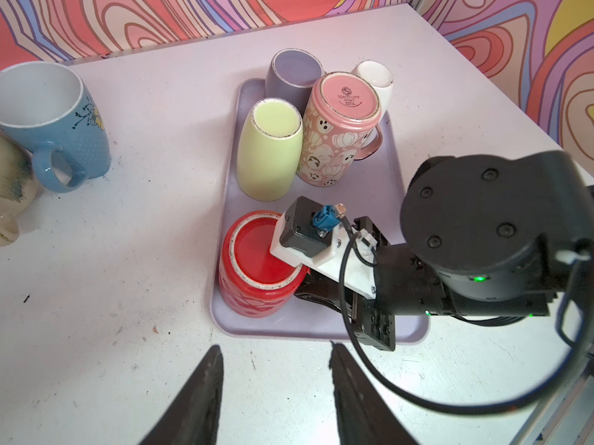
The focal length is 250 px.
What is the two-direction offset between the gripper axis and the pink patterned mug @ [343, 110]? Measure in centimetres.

Right 8 centimetres / up 6 centimetres

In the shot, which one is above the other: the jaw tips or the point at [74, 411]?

The jaw tips

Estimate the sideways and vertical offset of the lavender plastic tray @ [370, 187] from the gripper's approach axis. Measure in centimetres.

Right 15 centimetres / down 5 centimetres

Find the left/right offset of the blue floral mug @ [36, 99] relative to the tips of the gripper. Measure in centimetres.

Left 26 centimetres

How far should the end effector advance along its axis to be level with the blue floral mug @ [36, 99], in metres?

0.24 metres

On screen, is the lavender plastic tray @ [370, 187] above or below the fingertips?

Above

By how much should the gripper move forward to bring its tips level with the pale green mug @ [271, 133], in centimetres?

21 centimetres

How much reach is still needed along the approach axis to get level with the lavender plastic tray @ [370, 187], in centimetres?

30 centimetres

